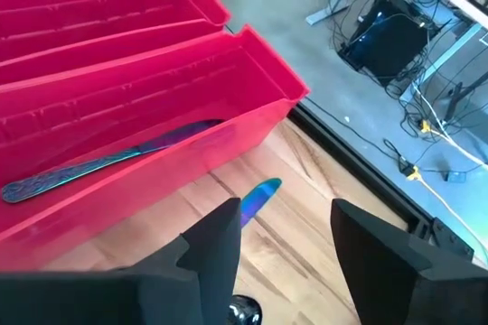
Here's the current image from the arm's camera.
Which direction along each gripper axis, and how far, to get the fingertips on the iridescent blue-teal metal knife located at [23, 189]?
8.5 inches left / 2.2 inches down / 5.2 inches forward
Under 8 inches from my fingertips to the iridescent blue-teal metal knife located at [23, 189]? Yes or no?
no
